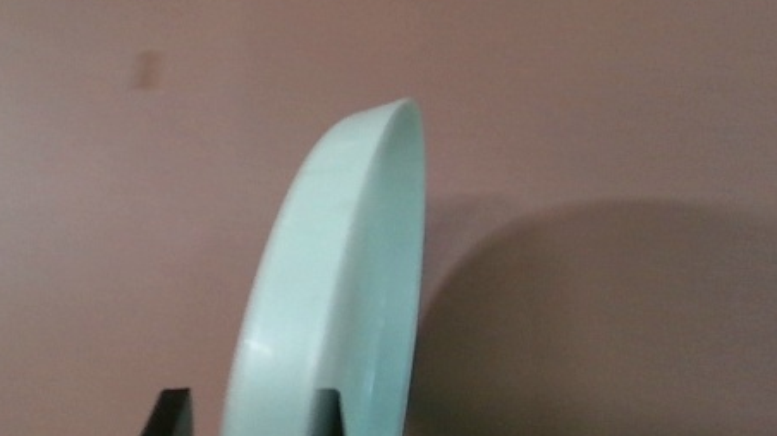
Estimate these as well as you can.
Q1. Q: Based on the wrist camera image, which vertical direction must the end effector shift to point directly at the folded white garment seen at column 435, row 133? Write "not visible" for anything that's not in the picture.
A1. not visible

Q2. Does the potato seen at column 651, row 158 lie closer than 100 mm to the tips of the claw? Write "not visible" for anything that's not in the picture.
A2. not visible

